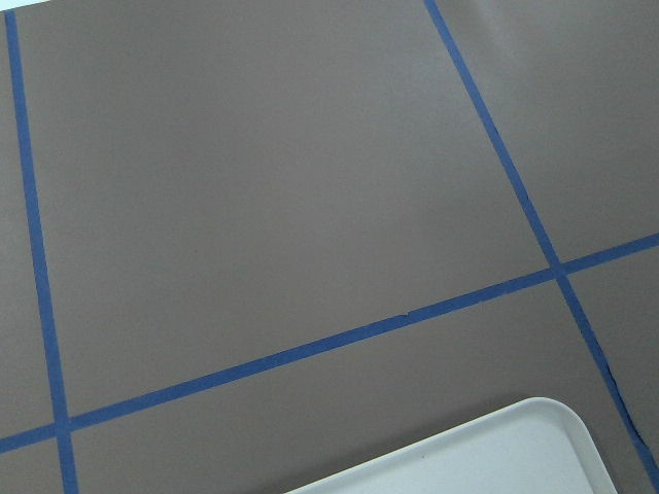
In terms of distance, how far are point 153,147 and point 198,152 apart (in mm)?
39

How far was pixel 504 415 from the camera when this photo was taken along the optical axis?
35.5cm

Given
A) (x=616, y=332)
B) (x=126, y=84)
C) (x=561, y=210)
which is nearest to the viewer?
(x=616, y=332)

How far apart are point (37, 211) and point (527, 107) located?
440 mm

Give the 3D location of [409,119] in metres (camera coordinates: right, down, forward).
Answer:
(0.072, -0.118, 0.435)

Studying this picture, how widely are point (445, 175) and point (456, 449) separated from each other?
0.727 feet

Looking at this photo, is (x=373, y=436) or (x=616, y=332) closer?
(x=373, y=436)

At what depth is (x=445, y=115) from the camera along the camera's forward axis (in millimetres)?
437

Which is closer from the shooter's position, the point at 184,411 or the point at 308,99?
the point at 184,411

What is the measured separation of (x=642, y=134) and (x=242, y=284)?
38.3 centimetres

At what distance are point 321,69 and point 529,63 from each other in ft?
0.654

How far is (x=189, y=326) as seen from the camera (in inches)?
14.65

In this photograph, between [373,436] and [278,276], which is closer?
[373,436]

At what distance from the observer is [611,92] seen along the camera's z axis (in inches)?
17.71

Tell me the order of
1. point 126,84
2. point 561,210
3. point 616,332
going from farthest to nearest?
point 126,84 > point 561,210 > point 616,332

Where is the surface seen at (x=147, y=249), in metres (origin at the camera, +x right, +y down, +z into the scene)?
(-0.149, 0.000, 0.390)

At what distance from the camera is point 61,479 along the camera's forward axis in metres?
0.337

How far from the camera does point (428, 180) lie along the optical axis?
16.38 inches

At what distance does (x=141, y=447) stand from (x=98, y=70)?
13.12 inches

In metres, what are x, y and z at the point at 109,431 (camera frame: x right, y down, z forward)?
(-0.160, 0.132, 0.347)

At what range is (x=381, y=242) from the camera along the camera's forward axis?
39.8 centimetres

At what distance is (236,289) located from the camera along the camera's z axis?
1.254 ft

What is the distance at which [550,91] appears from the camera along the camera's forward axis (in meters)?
0.448
